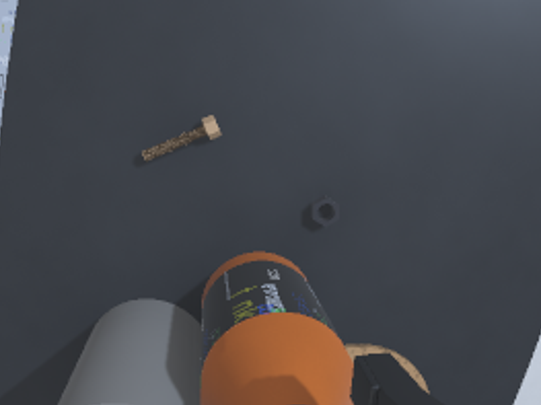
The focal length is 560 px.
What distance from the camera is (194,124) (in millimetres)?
267

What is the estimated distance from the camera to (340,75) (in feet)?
0.889

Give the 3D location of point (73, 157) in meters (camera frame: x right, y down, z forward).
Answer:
(-0.097, -0.022, 0.262)

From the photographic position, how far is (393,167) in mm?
283

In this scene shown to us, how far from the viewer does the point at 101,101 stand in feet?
0.851

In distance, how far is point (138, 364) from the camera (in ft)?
0.679

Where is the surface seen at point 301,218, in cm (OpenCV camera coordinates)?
(1.6, 0.8, 28.1)

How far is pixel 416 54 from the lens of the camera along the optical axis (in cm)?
27.4

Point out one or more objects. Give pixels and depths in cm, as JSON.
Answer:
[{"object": "bottle", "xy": [274, 379], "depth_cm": 17.2}, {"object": "bolt", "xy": [184, 138], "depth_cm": 26.1}]

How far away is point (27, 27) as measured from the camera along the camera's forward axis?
0.248 m

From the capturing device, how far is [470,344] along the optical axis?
0.307 m
